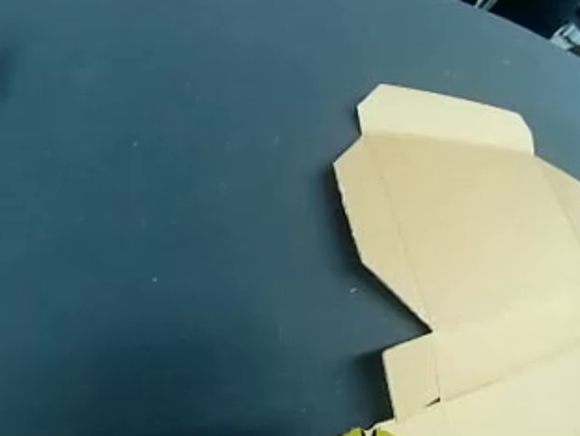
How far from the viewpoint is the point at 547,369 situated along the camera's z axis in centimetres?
20.9

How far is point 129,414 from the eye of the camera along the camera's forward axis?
150mm

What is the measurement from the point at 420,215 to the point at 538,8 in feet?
3.824

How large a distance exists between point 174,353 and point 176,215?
0.072 m

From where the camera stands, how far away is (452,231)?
24.0cm

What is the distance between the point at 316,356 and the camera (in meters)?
0.183

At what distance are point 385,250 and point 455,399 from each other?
0.094 m

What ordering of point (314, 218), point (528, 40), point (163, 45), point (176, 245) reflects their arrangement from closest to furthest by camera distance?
point (176, 245)
point (314, 218)
point (163, 45)
point (528, 40)

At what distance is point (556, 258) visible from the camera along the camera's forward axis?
259mm

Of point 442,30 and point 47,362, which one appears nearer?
point 47,362

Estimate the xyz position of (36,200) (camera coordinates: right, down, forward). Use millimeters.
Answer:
(-144, -17, 189)

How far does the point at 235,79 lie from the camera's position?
0.264 meters

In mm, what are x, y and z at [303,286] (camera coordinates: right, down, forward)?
(7, 35, 200)

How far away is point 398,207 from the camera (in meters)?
0.236

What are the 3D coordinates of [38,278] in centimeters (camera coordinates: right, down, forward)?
(-13.0, 2.3, 16.9)

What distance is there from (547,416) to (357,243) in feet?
0.567

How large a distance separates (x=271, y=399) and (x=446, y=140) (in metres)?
0.229

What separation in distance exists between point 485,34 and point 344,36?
23.9cm

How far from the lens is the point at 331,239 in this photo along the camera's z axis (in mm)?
218

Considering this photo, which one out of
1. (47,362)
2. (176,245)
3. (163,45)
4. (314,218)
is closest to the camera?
(47,362)

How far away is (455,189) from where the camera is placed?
26.1 centimetres

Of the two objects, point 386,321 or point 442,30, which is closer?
point 386,321

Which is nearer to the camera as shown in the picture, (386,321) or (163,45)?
(386,321)
